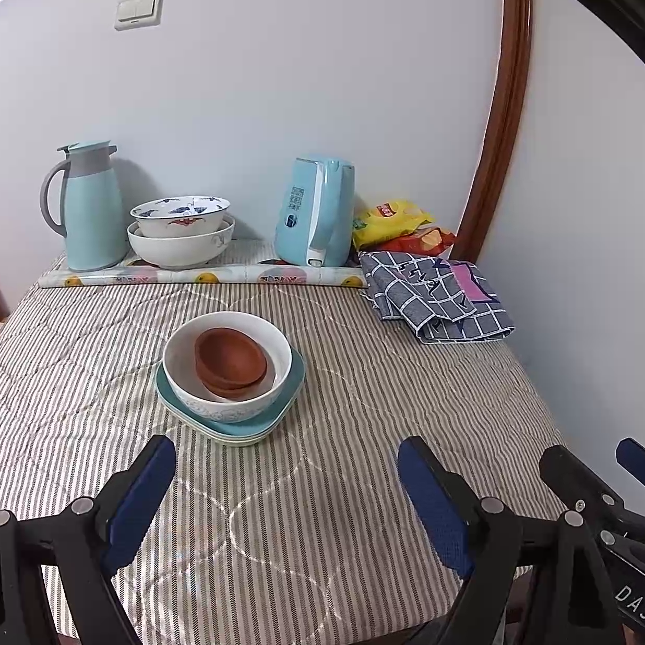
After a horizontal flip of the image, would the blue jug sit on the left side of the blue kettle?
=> No
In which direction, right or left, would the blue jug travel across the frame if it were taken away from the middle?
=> Left
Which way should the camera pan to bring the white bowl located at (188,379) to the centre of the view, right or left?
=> Left
